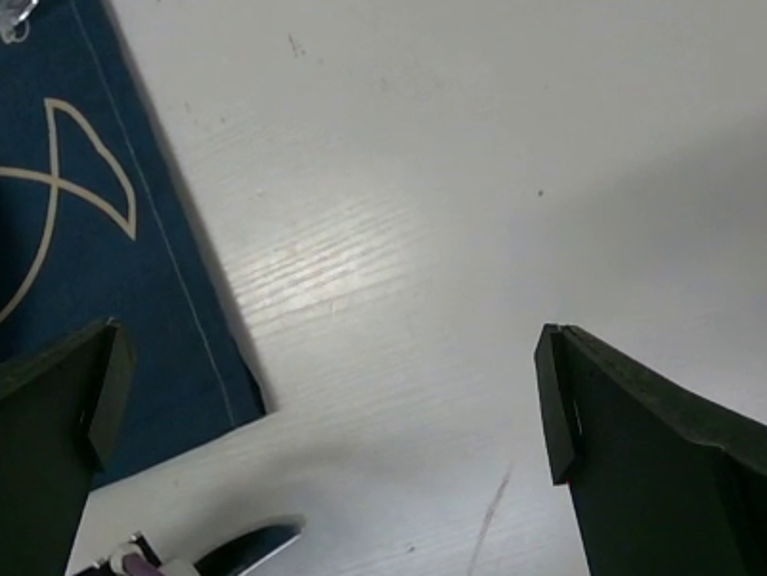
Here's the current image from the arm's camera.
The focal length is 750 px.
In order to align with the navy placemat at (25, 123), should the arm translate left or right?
Left
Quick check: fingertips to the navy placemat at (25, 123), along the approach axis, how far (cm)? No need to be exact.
Approximately 26 cm
